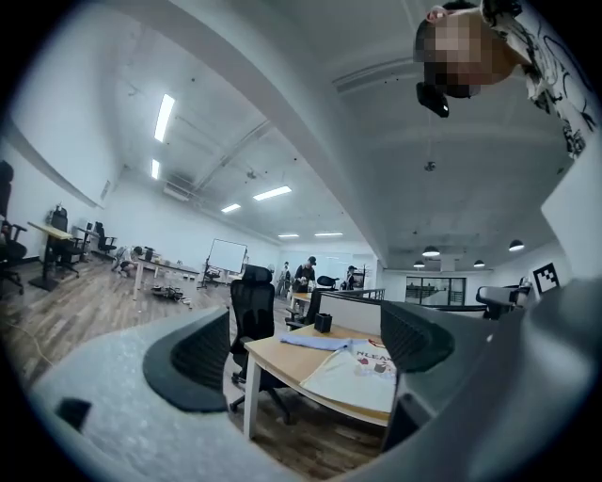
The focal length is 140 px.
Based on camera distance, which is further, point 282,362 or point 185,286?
point 185,286

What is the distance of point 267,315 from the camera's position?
48.23 inches

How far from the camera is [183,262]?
13.159 feet

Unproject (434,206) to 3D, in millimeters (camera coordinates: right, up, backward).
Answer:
(3834, 966, -3382)

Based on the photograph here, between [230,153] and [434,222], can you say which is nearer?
[230,153]

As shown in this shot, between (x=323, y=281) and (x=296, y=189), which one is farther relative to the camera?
(x=296, y=189)

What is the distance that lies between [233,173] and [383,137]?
12.583 feet

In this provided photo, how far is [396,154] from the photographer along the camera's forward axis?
2277 millimetres

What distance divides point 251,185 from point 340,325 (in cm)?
446.4

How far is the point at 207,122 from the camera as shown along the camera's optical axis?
192.1 cm

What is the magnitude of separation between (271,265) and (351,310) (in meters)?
5.592

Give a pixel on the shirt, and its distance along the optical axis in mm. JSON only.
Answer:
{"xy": [362, 362], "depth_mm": 514}

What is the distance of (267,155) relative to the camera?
298.4 centimetres

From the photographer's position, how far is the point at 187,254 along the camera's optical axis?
163.30 inches

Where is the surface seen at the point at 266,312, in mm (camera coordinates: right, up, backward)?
(-377, -693, -1226)

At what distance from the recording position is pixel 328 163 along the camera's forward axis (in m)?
1.226

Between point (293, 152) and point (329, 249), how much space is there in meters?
4.190

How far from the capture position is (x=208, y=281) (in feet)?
15.430
